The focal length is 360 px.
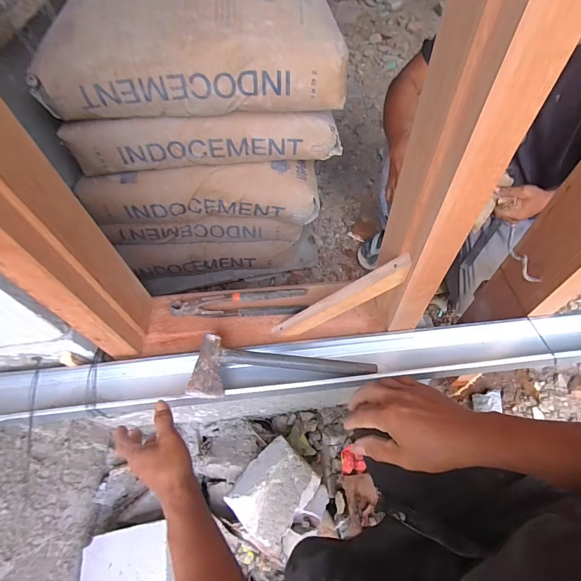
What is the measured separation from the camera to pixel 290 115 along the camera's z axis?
749 millimetres

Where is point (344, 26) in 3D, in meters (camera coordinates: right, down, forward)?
(0.326, -1.563, 2.152)

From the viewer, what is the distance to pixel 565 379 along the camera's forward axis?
101.9 cm

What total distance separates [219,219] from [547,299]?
753 millimetres

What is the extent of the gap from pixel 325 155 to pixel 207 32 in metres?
0.320

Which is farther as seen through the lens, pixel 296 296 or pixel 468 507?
pixel 296 296

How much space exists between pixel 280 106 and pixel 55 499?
3.019 ft

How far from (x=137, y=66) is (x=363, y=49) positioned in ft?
5.902

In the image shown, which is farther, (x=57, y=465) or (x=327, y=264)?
(x=327, y=264)

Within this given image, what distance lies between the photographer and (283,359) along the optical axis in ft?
1.836

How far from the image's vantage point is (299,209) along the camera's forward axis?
0.900 meters

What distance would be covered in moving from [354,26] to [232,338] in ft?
7.633

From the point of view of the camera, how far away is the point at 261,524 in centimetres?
84.2

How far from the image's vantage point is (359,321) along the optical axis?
0.603 meters

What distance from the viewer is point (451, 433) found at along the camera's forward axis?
31.7 cm

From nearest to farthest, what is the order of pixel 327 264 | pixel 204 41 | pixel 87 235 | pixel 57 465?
pixel 87 235, pixel 204 41, pixel 57 465, pixel 327 264

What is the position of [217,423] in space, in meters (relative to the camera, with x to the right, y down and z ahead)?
(-0.201, 0.371, 1.026)

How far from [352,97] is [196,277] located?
122.7 centimetres

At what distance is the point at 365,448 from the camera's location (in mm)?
372

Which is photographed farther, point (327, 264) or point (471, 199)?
point (327, 264)

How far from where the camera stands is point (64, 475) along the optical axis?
81.8cm

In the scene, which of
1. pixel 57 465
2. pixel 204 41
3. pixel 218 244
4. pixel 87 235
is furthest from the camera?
pixel 218 244

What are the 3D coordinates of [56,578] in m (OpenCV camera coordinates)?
(-0.475, 0.587, 0.765)
